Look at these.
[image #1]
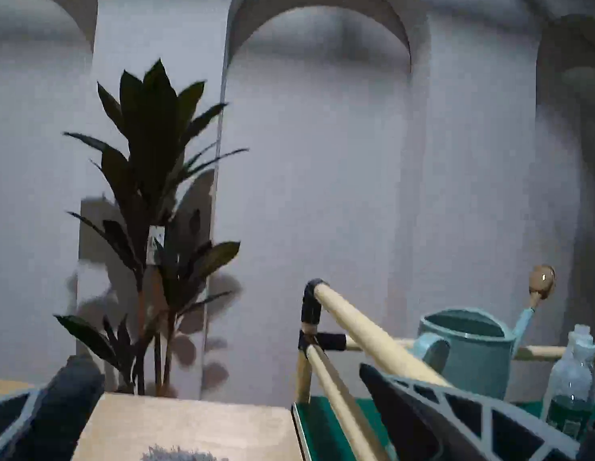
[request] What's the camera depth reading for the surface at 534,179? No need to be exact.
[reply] about 188 centimeters
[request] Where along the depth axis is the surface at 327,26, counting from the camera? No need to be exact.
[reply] about 169 centimeters
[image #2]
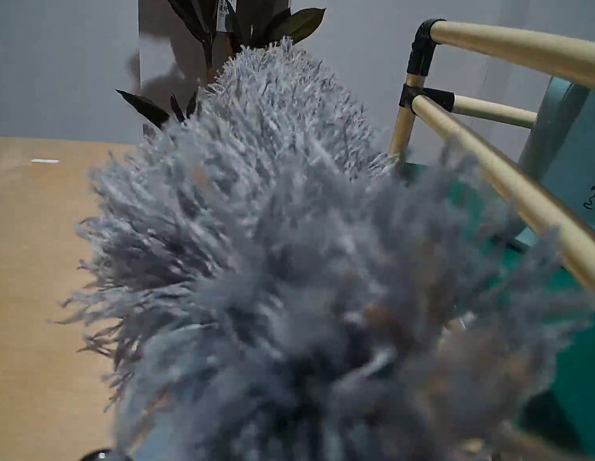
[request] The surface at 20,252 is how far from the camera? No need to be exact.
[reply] about 36 centimeters
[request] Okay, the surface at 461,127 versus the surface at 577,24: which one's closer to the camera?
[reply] the surface at 461,127
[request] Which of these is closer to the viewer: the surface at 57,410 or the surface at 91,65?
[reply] the surface at 57,410
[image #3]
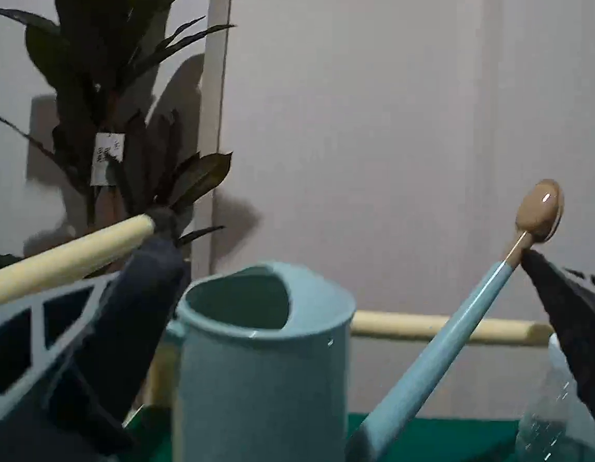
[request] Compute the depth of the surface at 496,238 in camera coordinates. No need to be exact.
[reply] about 135 centimeters
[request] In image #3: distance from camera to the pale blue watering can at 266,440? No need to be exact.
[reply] about 30 centimeters
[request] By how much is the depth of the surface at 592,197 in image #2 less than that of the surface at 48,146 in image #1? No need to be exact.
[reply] 110 centimeters
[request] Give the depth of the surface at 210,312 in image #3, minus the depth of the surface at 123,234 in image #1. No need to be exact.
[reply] -93 centimeters
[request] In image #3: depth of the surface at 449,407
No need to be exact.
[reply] about 150 centimeters
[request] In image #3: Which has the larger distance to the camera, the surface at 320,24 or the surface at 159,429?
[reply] the surface at 320,24
